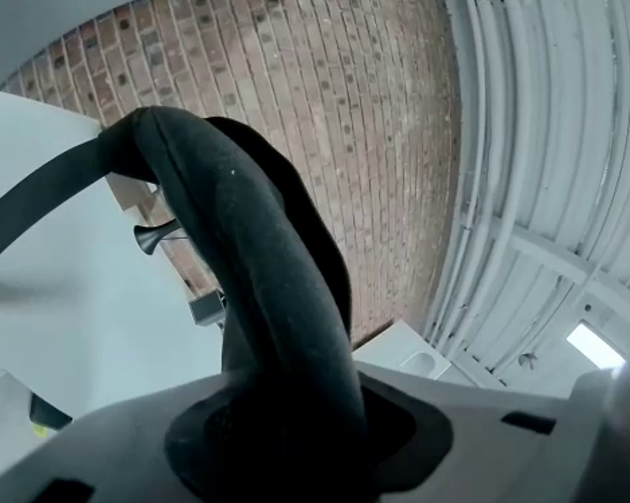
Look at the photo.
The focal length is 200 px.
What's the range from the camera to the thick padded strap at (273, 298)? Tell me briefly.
Close to 7.0 centimeters.

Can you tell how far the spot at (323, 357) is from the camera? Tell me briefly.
Close to 7.0 centimeters.

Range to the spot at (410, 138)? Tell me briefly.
94.6 centimeters from the camera.

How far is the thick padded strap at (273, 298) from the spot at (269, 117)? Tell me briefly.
They're about 74.0 centimeters apart.

